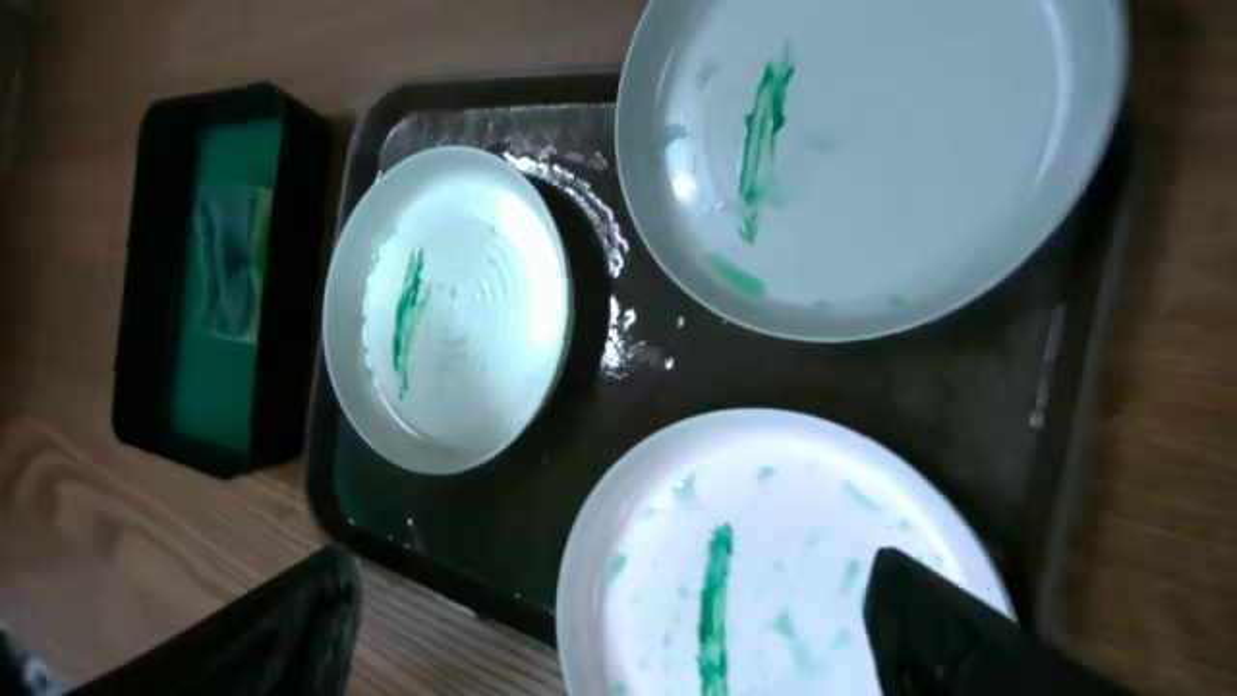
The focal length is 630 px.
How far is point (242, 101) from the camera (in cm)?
43.8
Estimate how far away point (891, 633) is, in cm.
8.6
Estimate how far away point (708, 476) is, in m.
0.29
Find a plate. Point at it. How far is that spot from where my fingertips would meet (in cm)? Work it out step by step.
Where the fingertips would meet: pixel (611, 576), depth: about 9.5 cm
Plate: pixel (741, 515), depth: about 27.9 cm
Forward = object depth - fingertip depth = 27.9 - 9.5 = 18.4 cm
Right of the fingertips: about 5.7 cm
Down from the fingertips: about 4.1 cm
Distance = sqrt(forward^2 + right^2 + down^2) = sqrt(18.4^2 + 5.7^2 + 4.1^2) = 19.7 cm
